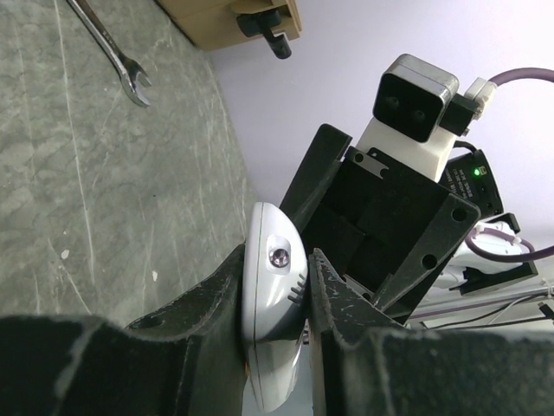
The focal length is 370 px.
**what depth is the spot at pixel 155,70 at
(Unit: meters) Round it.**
0.47 meters.

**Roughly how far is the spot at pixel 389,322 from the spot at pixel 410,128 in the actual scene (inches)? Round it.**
7 inches.

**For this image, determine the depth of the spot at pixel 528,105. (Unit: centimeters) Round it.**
69 centimeters.

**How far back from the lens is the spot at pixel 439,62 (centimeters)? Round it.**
67 centimeters.

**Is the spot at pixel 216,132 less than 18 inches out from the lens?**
No.

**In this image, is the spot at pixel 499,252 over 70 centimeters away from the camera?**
No.

